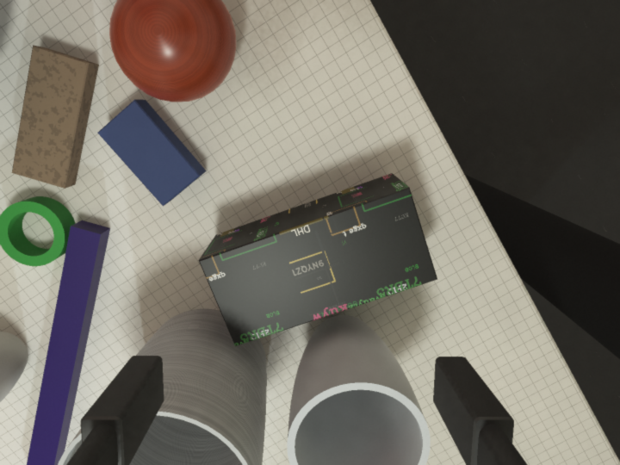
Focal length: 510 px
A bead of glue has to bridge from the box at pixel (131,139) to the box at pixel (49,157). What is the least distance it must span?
0.6 in
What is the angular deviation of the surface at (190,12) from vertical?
55°
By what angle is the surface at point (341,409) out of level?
81°
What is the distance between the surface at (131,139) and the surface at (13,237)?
4.6 in
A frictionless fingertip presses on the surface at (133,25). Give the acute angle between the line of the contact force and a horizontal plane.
67°
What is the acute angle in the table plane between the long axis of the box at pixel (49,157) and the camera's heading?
19°
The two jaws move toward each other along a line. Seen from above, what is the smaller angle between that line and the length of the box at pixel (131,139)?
51°
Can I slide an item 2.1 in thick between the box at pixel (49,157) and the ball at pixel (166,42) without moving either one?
No
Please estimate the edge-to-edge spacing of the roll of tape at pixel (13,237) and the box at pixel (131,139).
2.5 in
